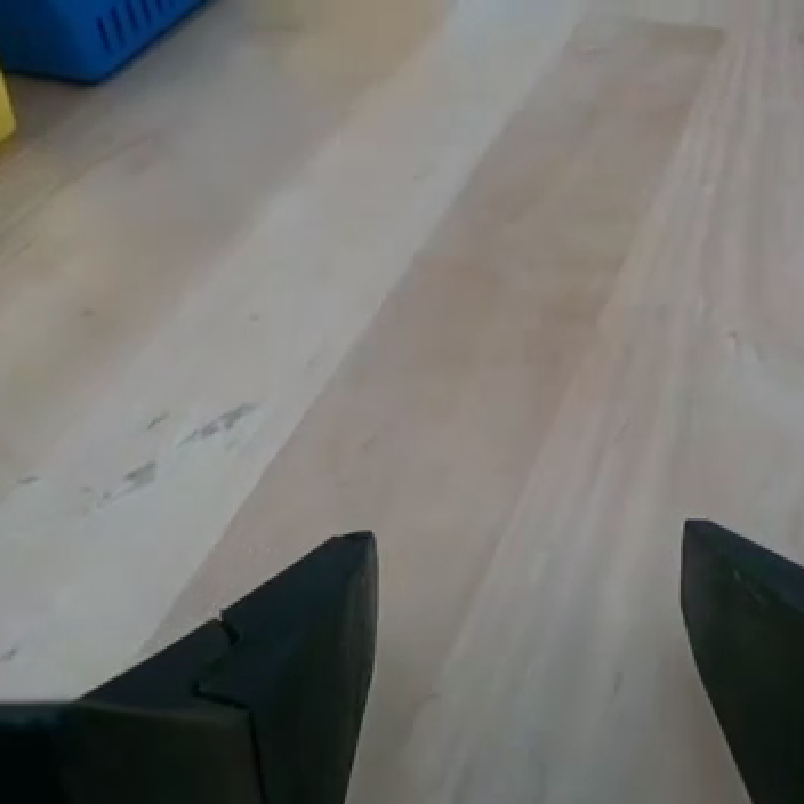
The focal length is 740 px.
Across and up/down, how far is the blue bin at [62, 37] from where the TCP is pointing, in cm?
left 13cm, up 9cm

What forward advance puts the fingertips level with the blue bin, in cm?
roughly 16cm

